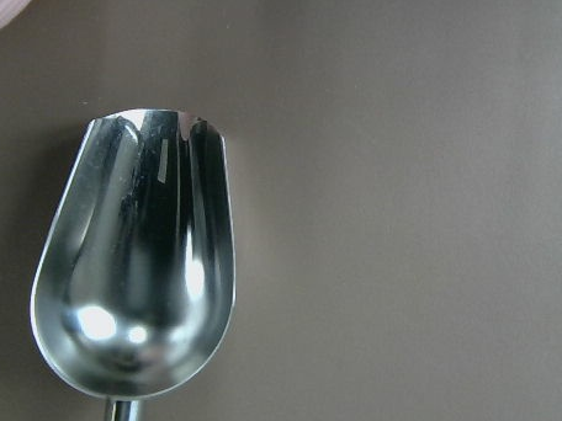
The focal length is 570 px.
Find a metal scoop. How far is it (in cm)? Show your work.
Pixel: (133, 289)
Endpoints: (100, 396), (191, 115)
Size in the image = √((191 - 100)² + (396 - 115)²) = 295 px
True size ≈ 14.8 cm
Distance = focal length × true size / size in the image = 570 × 14.8 / 295 = 28.6 cm
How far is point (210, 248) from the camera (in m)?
0.30
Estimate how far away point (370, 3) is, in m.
0.33
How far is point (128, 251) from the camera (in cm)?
29.5
